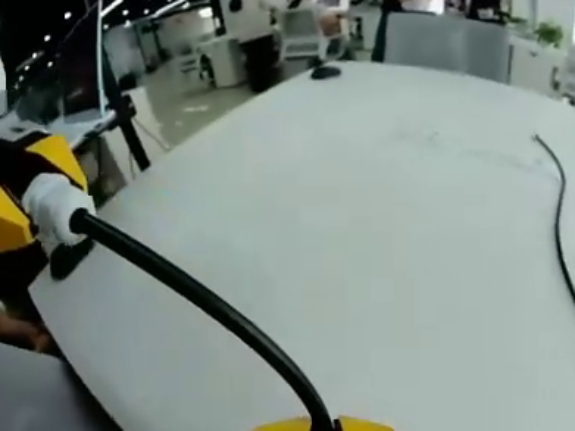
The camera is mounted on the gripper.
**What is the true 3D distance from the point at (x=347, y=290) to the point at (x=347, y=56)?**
Close to 3389 millimeters.

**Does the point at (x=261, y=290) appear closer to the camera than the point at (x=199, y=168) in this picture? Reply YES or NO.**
YES

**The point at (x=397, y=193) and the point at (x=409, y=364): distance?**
They're about 234 millimeters apart.

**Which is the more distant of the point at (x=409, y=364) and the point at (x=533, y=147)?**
The point at (x=533, y=147).

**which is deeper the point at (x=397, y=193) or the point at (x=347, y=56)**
The point at (x=347, y=56).

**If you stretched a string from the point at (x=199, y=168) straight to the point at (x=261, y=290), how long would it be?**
Just about 324 millimeters.

